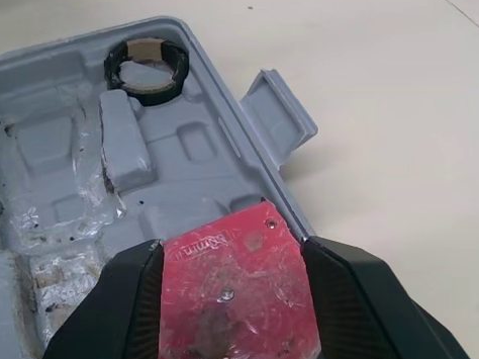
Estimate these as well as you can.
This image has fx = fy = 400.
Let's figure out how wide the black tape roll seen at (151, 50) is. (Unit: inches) 1.7 inches
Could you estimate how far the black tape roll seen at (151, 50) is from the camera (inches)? 8.4 inches
